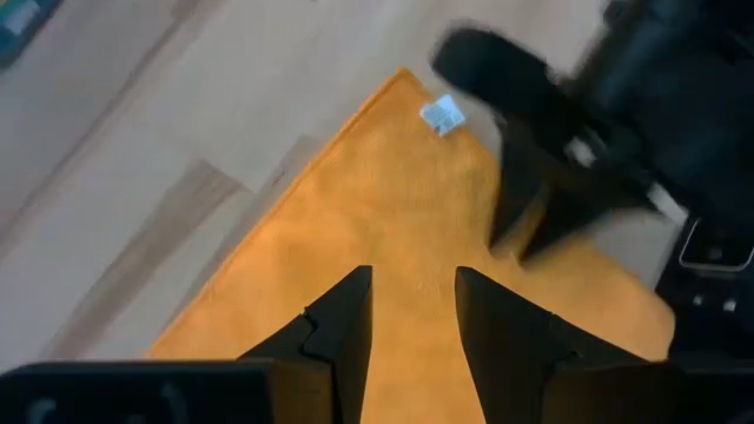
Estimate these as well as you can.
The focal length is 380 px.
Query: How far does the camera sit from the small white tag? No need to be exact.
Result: 0.26 metres.
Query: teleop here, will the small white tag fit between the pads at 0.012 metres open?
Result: No.
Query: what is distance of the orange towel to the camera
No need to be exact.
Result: 0.25 metres.
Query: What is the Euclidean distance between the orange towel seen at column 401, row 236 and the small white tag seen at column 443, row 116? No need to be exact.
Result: 0.09 metres.
